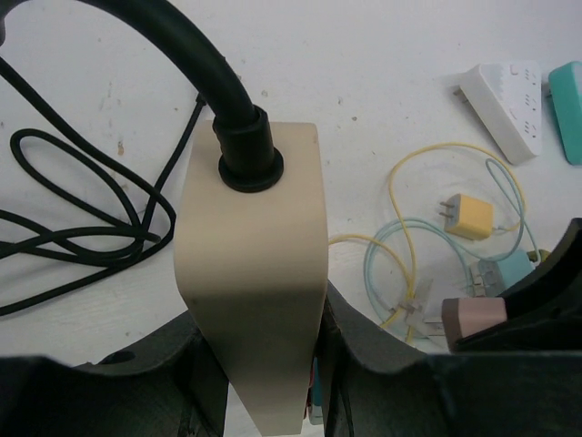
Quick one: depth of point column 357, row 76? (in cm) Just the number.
43.4
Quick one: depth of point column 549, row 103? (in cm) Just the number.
50.3
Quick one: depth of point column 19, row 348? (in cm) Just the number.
27.7
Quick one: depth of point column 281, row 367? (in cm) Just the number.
11.1
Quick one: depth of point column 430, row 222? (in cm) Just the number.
40.1
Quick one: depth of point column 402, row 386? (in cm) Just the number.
4.3
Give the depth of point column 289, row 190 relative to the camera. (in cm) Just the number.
7.7
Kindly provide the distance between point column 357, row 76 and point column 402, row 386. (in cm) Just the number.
44.2
